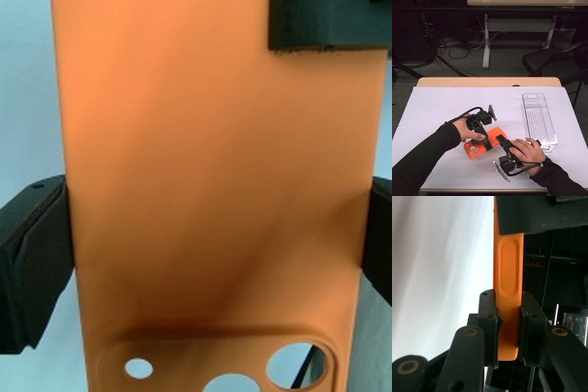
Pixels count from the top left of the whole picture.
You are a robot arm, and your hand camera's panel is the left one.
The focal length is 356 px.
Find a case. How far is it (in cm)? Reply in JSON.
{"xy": [214, 164], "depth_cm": 8.1}
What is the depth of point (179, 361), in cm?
9.2
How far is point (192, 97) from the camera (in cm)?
7.7
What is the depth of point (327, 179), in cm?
8.3
